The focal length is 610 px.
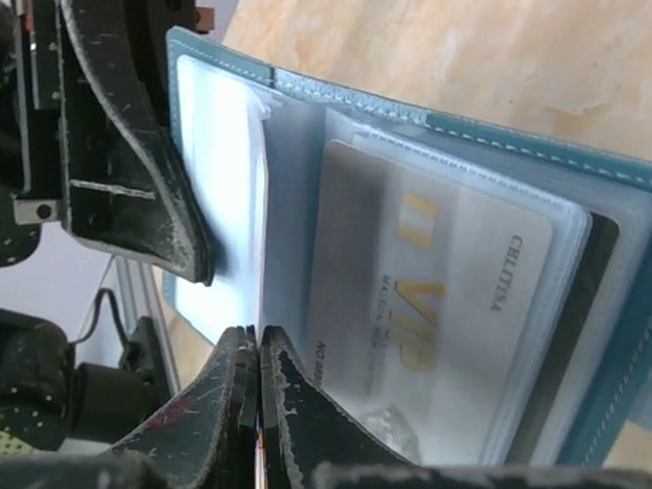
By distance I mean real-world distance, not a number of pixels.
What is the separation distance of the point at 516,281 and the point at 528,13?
0.603 feet

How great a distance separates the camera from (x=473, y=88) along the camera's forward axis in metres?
0.29

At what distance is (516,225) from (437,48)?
0.21m

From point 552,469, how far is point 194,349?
46.7cm

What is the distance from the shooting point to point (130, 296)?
2.157 feet

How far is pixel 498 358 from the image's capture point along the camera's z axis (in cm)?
13.9

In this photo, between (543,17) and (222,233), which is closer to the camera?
(222,233)

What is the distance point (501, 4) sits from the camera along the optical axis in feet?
0.94

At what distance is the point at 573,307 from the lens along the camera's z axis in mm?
129

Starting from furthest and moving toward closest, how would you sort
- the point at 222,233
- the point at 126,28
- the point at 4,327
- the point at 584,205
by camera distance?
the point at 4,327 > the point at 126,28 > the point at 222,233 > the point at 584,205

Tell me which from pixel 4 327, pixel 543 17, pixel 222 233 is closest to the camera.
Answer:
pixel 222 233

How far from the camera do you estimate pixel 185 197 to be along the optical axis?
0.19 meters

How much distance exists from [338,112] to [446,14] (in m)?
0.20

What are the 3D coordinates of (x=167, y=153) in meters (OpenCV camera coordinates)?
(-0.053, -0.030, 0.201)

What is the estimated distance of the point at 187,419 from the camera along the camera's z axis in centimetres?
8.6

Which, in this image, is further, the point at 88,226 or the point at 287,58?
the point at 287,58

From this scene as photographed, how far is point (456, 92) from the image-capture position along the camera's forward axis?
0.30m

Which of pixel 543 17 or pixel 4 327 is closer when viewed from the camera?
pixel 543 17

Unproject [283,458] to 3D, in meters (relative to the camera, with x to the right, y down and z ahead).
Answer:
(-0.005, 0.025, 0.072)

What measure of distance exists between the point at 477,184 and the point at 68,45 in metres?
0.16

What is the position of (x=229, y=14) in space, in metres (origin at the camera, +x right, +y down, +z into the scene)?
(-0.105, -0.247, 0.655)

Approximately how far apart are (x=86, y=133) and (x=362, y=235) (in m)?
0.13

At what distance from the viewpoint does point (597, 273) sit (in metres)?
0.12
